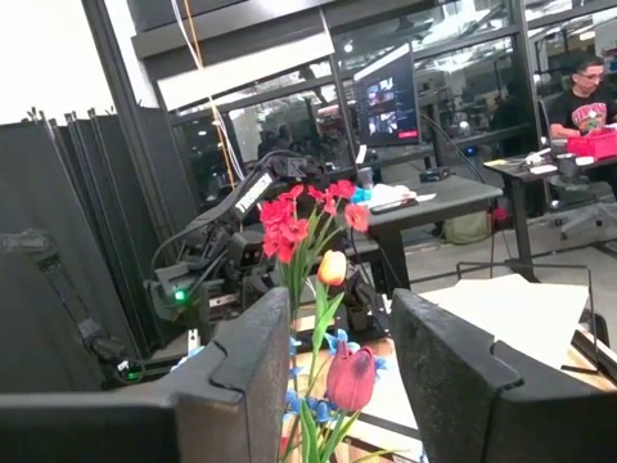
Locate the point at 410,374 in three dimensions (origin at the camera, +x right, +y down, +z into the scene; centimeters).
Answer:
(2.2, 3.1, 9.1)

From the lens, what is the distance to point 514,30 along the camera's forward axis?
345.8cm

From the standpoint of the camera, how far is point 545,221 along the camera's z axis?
340.8 centimetres

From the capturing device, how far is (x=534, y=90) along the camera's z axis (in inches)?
134.84

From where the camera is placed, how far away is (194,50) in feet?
11.19

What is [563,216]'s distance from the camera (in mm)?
3212

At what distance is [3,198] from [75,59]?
49.13 inches

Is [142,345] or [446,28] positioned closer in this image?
[142,345]

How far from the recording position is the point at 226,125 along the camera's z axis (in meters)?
3.57

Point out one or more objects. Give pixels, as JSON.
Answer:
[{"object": "person", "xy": [602, 108]}]

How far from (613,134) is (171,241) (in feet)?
7.83

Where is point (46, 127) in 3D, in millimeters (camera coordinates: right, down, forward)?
(-1617, -640, 2541)

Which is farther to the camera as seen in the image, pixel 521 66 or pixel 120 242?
pixel 521 66

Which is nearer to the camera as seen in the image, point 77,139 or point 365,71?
point 365,71

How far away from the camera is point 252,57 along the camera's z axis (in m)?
3.48

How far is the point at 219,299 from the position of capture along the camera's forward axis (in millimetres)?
576

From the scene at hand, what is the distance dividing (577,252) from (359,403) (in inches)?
124.62

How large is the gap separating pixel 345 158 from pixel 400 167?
0.72 m
